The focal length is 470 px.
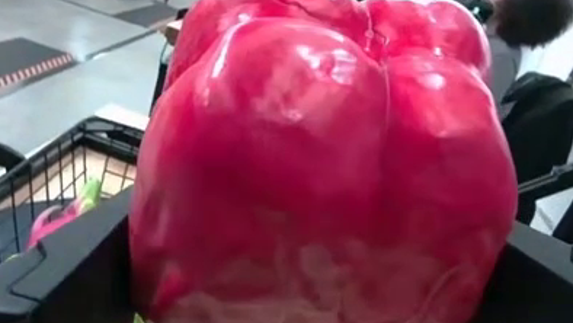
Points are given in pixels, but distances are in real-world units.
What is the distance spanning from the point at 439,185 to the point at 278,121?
26 mm

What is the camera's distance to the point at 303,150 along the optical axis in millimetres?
68

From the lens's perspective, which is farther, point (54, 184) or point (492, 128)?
point (54, 184)

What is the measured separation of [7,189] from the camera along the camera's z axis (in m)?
0.551

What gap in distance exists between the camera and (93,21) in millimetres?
4351

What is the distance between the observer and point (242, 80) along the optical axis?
68 mm

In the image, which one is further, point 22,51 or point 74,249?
point 22,51

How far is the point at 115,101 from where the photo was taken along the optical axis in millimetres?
2961

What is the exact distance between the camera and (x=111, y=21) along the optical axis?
4.464m

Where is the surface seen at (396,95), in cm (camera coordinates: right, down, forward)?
(1.7, -1.0, 7.4)

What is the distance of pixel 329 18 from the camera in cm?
8.2

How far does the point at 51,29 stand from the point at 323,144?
433.4 centimetres

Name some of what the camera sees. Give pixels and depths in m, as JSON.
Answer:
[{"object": "pepper", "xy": [323, 166], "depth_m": 0.069}]

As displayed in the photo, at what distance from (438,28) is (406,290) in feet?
0.149

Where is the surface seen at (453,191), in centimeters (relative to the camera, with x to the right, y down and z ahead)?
(2.5, 0.4, 7.2)

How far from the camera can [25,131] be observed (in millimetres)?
2313

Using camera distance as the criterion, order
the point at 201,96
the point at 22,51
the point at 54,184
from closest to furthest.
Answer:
the point at 201,96
the point at 54,184
the point at 22,51

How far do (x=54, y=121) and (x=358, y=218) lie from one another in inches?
108.47
